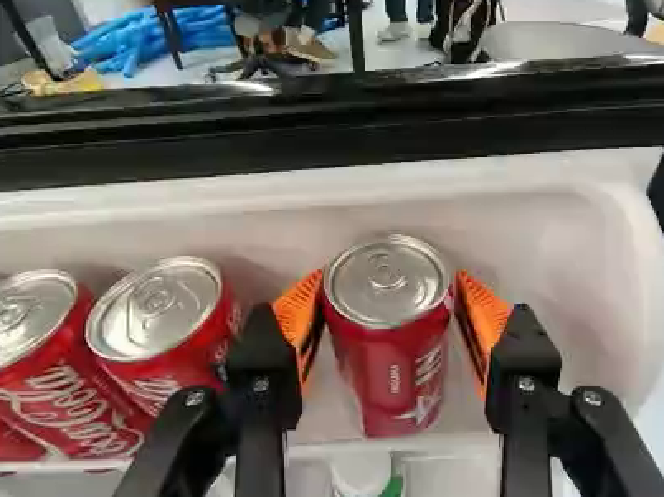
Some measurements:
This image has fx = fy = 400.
How wide should I open the fingers to get around the end can? about 5.0 cm
How long is it, the end can? about 10.0 cm
closer one? the white cap / the white door shelf the white door shelf
If you measured straight from the end can to the white cap with a ruler, what would you get? about 16.4 cm
